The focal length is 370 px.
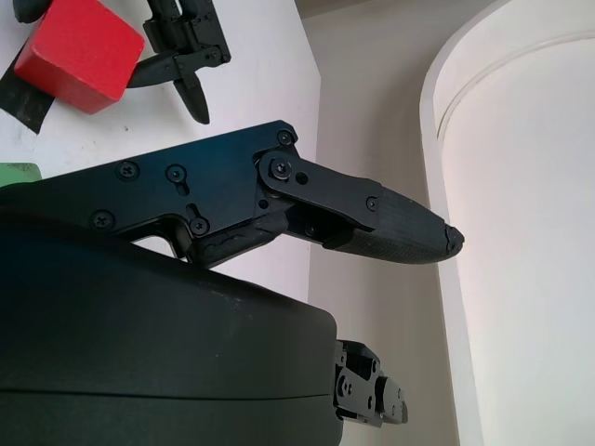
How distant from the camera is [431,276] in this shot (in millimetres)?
759

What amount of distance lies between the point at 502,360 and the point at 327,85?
0.834 metres

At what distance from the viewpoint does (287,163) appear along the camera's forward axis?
0.091m

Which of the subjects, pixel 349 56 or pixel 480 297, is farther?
pixel 349 56

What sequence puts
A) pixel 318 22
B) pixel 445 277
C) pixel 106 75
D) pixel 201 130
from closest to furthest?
1. pixel 106 75
2. pixel 201 130
3. pixel 445 277
4. pixel 318 22

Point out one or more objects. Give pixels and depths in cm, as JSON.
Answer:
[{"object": "red block", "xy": [78, 54], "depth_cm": 21.6}]

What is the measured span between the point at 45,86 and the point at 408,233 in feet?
0.805

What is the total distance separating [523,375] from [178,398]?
2.684 ft

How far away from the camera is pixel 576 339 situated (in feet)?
2.262

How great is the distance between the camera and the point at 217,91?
1.527ft

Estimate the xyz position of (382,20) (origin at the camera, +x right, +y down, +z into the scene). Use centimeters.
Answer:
(24.0, -63.1, 112.8)

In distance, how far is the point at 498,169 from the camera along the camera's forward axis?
87.1 centimetres

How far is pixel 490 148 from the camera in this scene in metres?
0.900

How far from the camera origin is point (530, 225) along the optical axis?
797mm

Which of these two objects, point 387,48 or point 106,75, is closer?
point 106,75

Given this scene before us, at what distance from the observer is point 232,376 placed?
67mm

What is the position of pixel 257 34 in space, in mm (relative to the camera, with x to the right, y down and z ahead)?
(-81, -321, 618)

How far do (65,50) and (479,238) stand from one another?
2.702 ft
